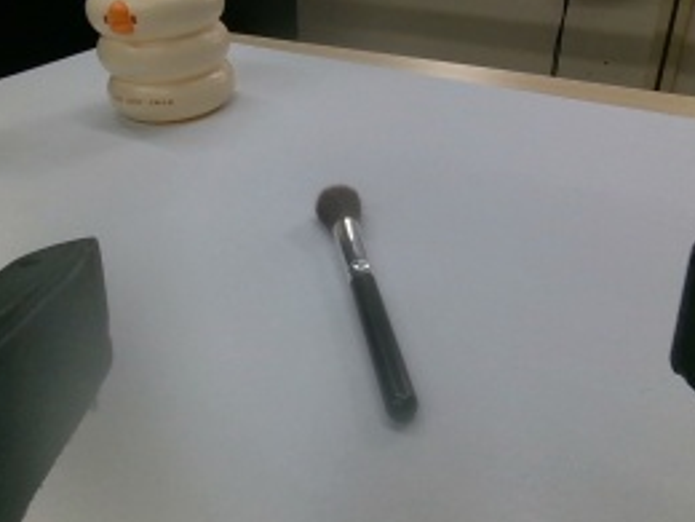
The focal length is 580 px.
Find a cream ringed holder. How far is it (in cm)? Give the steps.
Location: (164, 46)
Edges: (99, 61), (222, 23)
Apparent size = sqrt((222 - 99)^2 + (61 - 23)^2) = 129 px
Real size: about 9.7 cm
Depth = focal length * real size / apparent size = 580 * 9.7 / 129 = 43.6 cm
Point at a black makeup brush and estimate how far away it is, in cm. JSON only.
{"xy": [367, 295], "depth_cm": 24.8}
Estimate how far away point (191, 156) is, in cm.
40.3
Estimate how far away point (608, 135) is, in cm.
38.6
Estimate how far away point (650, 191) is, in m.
0.324
